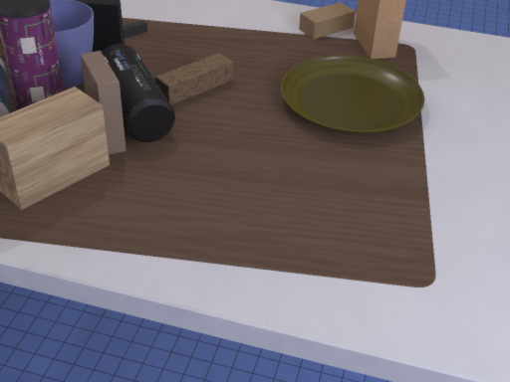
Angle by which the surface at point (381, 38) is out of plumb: 0°
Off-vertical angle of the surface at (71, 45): 8°
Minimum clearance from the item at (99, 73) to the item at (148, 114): 0.5 cm
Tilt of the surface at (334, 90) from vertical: 90°
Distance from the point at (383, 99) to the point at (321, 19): 17.2 cm
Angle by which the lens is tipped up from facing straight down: 50°
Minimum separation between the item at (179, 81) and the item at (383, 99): 6.1 cm
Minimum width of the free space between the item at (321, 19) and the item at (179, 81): 15.2 cm
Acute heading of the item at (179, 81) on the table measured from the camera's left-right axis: 40°
